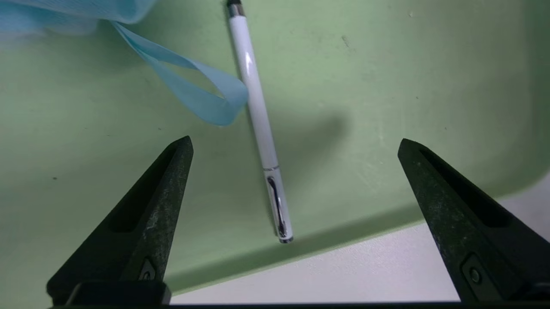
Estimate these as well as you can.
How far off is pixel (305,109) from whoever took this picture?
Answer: 159 millimeters
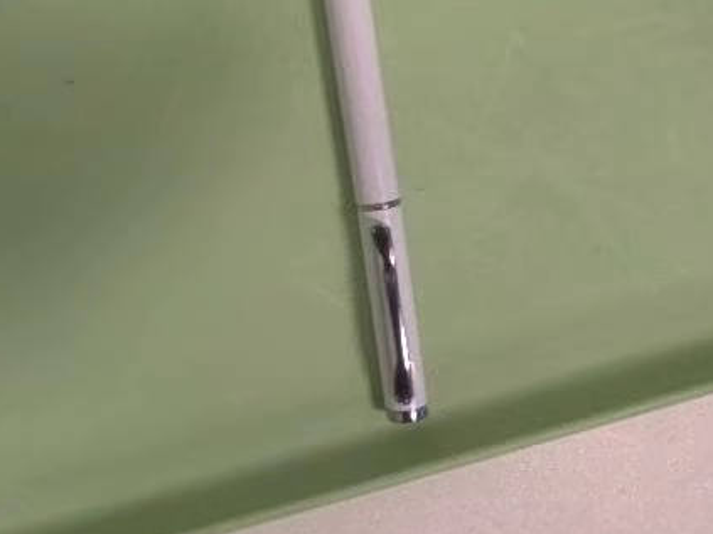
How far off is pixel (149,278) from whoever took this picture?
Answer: 224 millimeters
